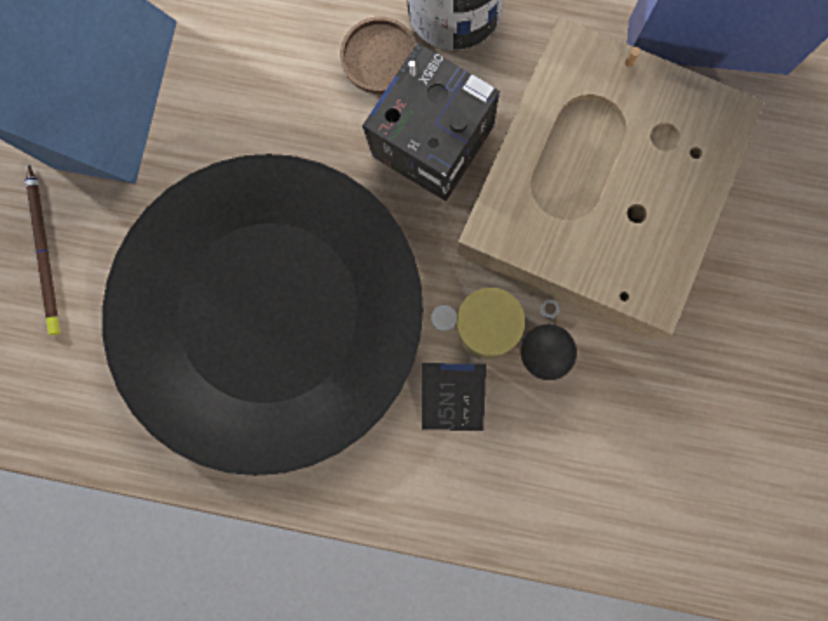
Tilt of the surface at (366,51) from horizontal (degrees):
0
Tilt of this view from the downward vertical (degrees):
6
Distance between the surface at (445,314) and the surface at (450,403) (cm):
7
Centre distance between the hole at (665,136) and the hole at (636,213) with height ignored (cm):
6
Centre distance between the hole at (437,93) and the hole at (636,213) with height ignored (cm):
16
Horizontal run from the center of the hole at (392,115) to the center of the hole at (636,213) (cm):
18
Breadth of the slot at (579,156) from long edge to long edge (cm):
5
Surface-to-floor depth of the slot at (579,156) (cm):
1
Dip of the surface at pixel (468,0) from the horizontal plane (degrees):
90
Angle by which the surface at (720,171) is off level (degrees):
0
